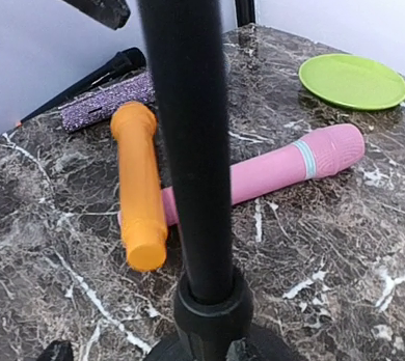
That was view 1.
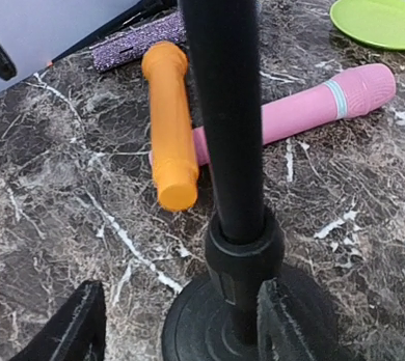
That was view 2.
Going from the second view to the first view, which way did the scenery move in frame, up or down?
down

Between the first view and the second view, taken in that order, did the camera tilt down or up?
down

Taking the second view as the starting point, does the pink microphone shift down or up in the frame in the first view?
down

